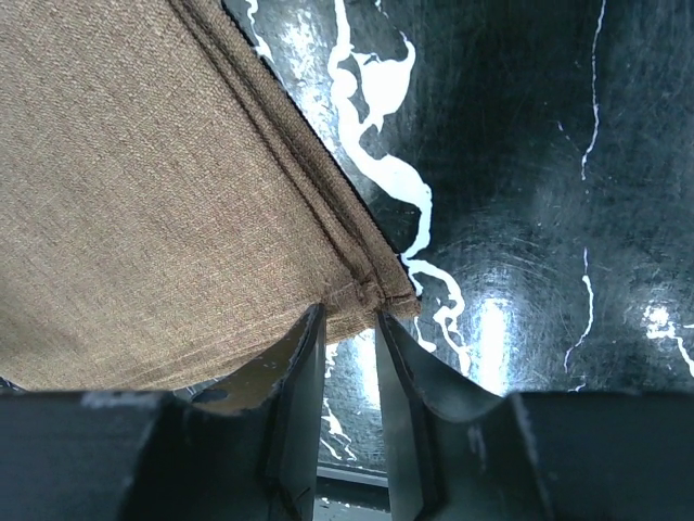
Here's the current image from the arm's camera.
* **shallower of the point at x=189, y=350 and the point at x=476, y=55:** the point at x=476, y=55
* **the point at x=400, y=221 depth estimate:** 13.6cm
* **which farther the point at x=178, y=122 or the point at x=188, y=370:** the point at x=188, y=370
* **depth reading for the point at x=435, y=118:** 11.4cm
